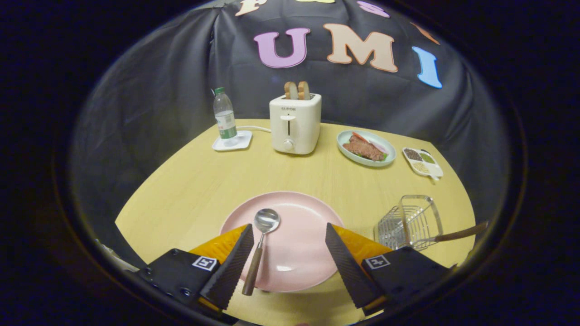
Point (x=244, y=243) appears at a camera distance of 0.110 m.
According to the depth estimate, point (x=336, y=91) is 0.603 m from the camera.
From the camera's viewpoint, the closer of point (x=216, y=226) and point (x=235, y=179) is point (x=216, y=226).
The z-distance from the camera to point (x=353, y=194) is 0.316 m.
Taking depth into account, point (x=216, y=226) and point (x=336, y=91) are 0.755 m apart.
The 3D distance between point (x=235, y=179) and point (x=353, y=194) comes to 0.293 m.
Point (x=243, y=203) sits 0.256 m from the camera.
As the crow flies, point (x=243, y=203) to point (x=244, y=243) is 0.154 m.
